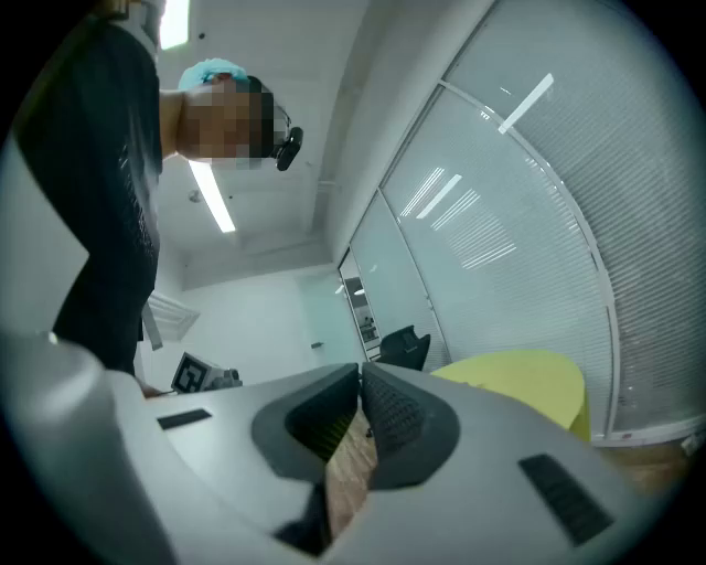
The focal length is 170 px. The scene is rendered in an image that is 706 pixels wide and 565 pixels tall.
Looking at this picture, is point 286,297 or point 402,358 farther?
point 286,297

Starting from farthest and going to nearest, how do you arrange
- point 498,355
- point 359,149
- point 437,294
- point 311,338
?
point 311,338 → point 359,149 → point 437,294 → point 498,355

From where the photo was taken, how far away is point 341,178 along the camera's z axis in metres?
2.286

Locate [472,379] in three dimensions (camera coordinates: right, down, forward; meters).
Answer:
(0.542, 0.472, 0.628)

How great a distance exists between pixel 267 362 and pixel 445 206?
309.9 centimetres

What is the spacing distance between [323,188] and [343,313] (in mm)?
2274

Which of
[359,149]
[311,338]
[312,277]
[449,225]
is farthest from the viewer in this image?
[312,277]

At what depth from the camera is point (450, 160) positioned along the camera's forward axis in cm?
85.0

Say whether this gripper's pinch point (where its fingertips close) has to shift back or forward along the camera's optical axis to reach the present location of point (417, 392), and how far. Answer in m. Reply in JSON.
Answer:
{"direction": "back", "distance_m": 0.047}

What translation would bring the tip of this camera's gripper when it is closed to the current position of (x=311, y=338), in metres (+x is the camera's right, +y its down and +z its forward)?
(-0.815, 0.956, 2.618)

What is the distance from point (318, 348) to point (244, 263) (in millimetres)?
2117

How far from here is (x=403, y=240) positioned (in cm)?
144.3

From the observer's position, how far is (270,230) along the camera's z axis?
10.232 ft

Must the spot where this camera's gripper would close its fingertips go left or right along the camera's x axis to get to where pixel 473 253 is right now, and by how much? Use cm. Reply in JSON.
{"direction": "right", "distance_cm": 70.8}

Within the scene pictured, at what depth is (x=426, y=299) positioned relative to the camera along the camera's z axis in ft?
4.300

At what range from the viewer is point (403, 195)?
4.364ft

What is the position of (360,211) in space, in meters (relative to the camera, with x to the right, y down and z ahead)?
(0.015, -0.873, 2.003)

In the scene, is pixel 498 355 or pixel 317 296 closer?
pixel 498 355

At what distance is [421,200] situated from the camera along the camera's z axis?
3.807 ft

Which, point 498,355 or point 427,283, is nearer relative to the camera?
point 498,355

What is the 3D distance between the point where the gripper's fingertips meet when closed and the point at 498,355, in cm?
103.0

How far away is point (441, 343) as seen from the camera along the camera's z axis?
1220mm

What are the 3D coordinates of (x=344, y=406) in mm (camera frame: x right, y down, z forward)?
(-8, 70, 78)

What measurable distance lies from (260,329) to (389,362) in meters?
2.384

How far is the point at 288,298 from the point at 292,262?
0.737 m

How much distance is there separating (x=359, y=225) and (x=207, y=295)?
2906mm

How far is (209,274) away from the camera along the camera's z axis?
2.485 m
